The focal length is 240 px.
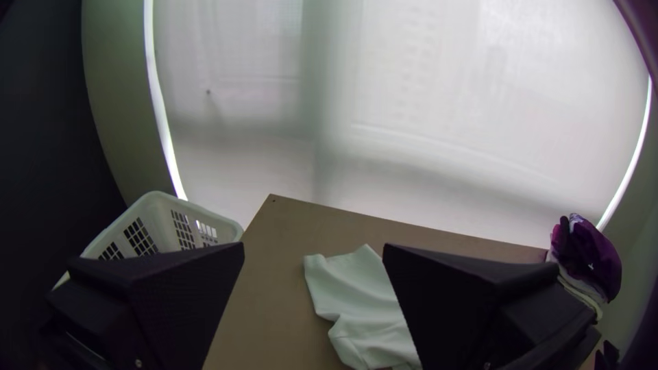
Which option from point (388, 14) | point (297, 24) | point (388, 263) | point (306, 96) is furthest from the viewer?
point (306, 96)

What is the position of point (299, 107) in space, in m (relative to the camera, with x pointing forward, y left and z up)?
(0.550, 0.030, 0.198)

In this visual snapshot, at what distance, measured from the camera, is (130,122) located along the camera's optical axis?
0.696 meters

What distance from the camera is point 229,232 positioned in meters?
0.590

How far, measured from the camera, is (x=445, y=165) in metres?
0.544

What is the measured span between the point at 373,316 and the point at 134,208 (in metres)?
0.726

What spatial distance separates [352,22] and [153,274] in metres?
0.529

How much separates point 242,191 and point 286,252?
13.07 inches

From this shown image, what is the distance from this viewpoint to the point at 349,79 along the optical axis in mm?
485

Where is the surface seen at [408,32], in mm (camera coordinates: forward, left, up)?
(385, -200, 328)

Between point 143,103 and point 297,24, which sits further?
point 143,103

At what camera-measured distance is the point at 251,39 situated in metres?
0.465

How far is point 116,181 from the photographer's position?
0.984 m

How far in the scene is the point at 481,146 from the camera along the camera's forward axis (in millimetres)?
484

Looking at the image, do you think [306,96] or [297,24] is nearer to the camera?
[297,24]

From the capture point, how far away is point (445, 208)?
2.015ft

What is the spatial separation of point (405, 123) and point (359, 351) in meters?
0.481

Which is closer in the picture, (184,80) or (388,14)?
(388,14)

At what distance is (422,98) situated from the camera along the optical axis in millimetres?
467

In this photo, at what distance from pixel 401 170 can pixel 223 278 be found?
0.575m

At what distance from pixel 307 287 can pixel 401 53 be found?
1.724 feet

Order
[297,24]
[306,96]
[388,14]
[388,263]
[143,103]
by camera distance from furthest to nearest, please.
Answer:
1. [143,103]
2. [306,96]
3. [297,24]
4. [388,14]
5. [388,263]

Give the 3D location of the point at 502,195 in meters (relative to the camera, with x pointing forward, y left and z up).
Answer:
(0.535, -0.565, -0.018)
